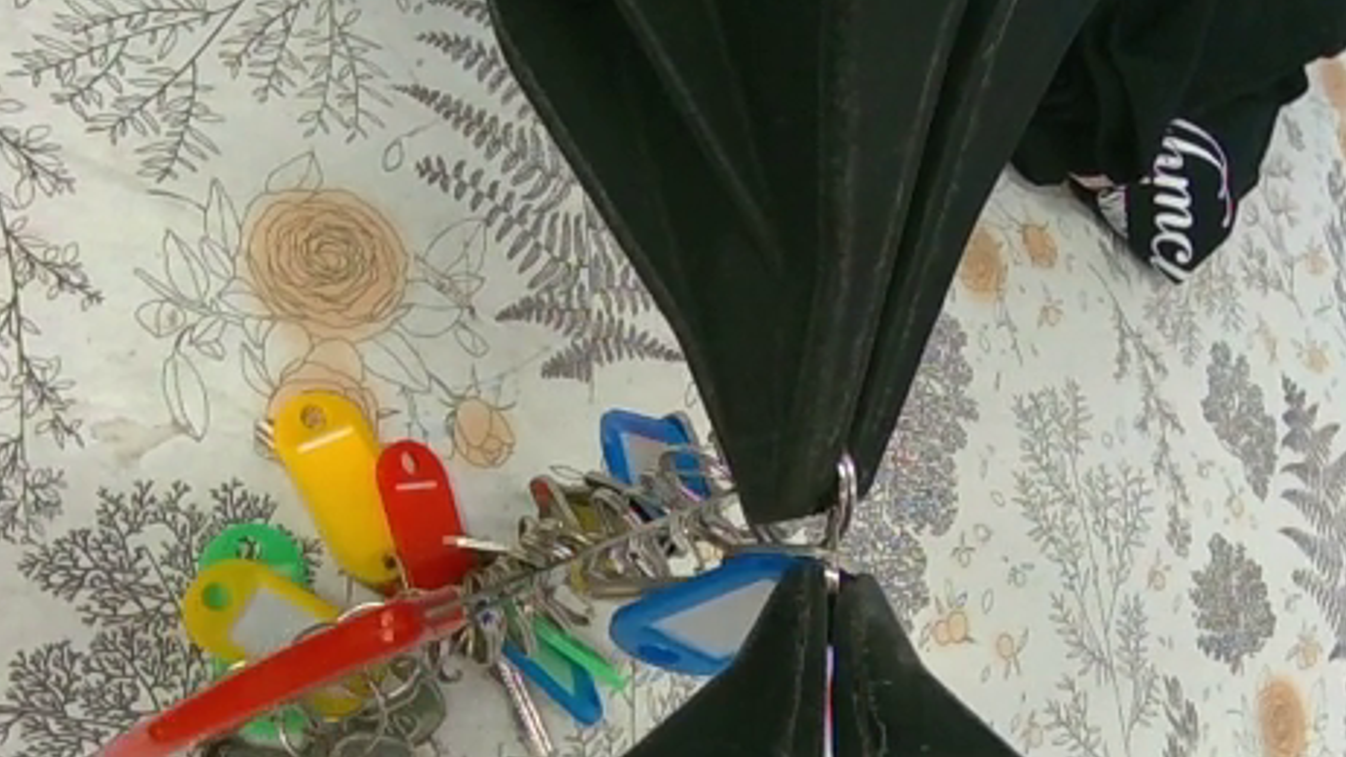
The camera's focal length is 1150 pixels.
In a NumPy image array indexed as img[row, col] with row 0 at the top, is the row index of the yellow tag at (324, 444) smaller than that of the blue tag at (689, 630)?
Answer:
Yes.
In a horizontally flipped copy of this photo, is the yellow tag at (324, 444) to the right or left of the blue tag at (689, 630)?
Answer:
Right.
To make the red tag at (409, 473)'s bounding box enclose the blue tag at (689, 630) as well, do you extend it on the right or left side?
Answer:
Right.
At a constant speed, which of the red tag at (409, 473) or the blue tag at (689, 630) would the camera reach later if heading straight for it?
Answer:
The red tag.
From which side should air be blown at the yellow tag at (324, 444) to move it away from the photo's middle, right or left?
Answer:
Right.
